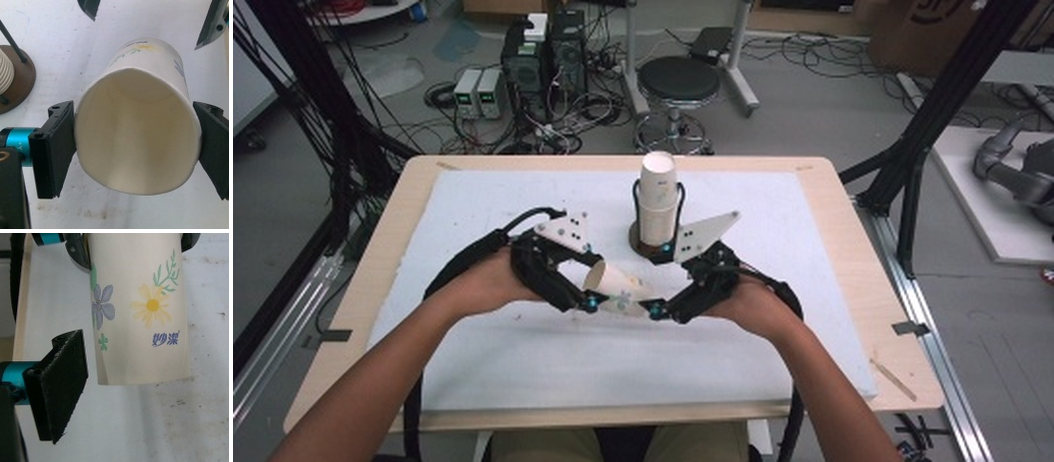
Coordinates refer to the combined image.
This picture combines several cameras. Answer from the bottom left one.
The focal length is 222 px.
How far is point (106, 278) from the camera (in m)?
0.105
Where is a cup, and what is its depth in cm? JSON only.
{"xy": [139, 309], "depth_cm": 9.4}
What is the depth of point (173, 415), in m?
0.225
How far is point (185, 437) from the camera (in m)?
0.214
